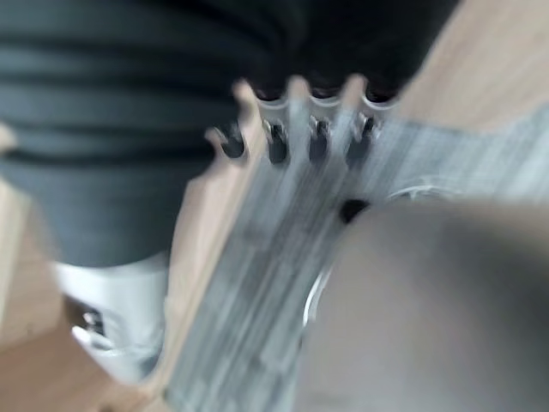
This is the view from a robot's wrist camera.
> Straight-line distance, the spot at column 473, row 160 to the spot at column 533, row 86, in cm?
24.7
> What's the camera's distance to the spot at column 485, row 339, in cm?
6.7
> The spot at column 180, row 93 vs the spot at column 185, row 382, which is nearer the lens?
spot at column 180, row 93
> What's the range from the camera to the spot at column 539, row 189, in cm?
49.4
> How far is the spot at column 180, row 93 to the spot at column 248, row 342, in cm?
72.9
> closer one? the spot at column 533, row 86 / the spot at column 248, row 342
spot at column 533, row 86
